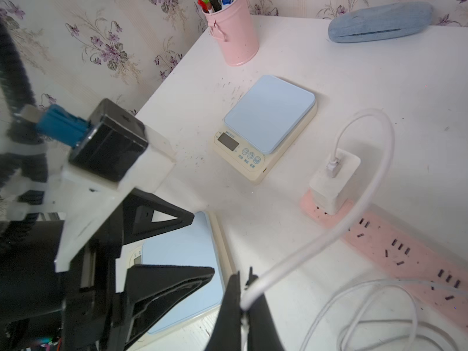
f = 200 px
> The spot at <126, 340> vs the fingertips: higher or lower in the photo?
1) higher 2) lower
2
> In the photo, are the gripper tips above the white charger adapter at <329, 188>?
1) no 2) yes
1
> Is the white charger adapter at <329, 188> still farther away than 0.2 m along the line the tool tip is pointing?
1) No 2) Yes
1
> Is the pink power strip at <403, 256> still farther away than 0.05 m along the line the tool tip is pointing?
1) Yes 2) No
1
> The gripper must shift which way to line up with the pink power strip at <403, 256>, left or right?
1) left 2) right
2
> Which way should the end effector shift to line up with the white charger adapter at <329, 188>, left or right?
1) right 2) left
1
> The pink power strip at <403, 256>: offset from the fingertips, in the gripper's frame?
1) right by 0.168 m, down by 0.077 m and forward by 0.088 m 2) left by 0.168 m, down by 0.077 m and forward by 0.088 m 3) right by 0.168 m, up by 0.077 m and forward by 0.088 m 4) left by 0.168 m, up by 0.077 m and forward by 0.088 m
1
